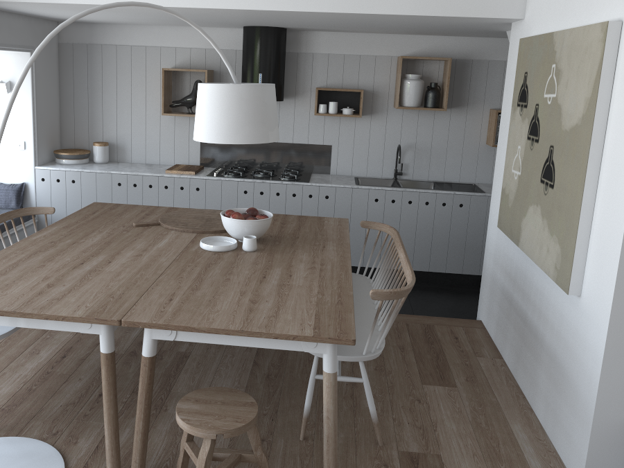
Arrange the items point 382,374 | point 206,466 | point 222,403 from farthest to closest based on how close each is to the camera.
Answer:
point 382,374 > point 222,403 > point 206,466

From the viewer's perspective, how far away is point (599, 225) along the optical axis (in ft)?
9.04

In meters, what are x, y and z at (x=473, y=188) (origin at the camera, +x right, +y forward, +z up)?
(1.51, 5.84, 0.43)

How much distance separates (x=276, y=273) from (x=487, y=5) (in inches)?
90.7

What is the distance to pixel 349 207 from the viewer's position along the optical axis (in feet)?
18.7

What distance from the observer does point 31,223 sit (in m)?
5.76

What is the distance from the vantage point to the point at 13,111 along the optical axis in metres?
5.63

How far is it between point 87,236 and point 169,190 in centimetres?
224

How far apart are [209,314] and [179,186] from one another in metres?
3.39

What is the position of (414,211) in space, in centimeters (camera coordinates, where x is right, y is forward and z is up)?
(94, 570, 21)

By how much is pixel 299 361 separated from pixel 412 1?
7.98 ft

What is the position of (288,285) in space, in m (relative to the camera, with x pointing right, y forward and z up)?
(-0.11, 2.95, -0.24)

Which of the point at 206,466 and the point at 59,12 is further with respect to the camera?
the point at 59,12

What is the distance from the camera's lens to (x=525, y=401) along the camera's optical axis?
3576 millimetres

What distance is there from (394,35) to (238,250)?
3356 mm

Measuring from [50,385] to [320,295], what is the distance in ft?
5.43

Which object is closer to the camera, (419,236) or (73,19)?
(73,19)

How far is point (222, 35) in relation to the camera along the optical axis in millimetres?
5920

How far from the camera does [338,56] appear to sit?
592 centimetres

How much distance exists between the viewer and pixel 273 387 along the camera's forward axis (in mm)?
3511

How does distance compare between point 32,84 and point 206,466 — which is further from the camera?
point 32,84

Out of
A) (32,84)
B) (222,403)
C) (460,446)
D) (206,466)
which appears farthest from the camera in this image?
(32,84)

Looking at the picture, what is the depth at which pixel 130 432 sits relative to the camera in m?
3.00
